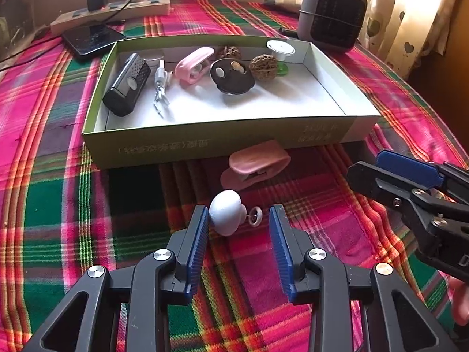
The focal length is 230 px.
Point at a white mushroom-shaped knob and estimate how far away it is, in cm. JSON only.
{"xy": [226, 212], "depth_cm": 11.5}
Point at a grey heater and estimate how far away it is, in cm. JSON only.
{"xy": [334, 11], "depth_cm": 28.8}
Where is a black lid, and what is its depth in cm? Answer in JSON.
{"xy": [233, 76], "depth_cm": 20.6}
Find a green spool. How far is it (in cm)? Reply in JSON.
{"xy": [281, 52], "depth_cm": 22.7}
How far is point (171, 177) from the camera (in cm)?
14.7
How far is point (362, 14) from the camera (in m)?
0.291
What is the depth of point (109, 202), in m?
0.127
